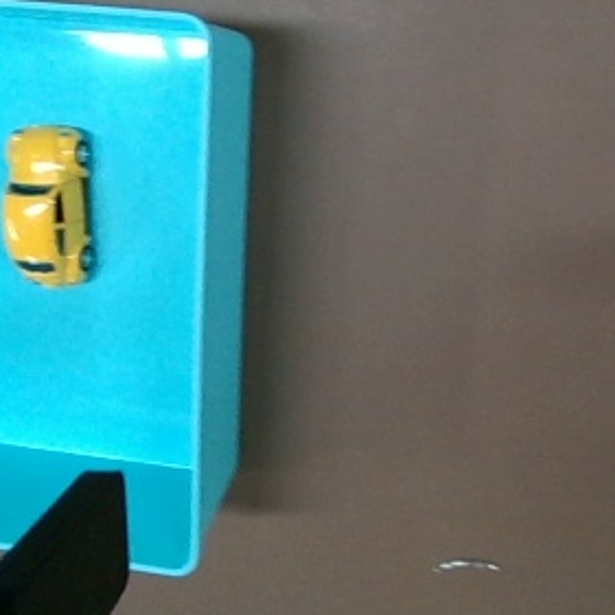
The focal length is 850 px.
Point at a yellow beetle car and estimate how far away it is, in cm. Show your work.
Location: (47, 239)
Endpoints: (42, 125), (49, 285)
Apparent size = √((49 − 42)² + (285 − 125)²) = 160 px
True size ≈ 10.2 cm
Depth = focal length × true size / apparent size = 850 × 10.2 / 160 = 54.2 cm
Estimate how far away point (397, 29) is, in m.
0.51
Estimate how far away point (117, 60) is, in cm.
53.7
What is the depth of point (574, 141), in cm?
51.7
